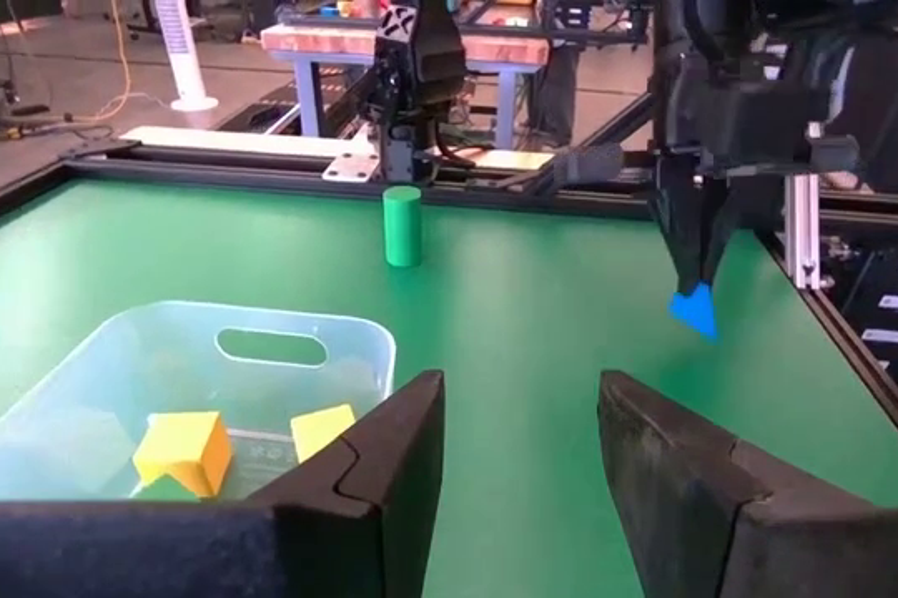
Side of the thin blue block located at (690, 308) with respect to the end effector: left or right? -> right
Teleop check — nudging the hand 50 cm forward, would it still be short of the thin blue block located at (690, 308)? Yes or no? -> No.
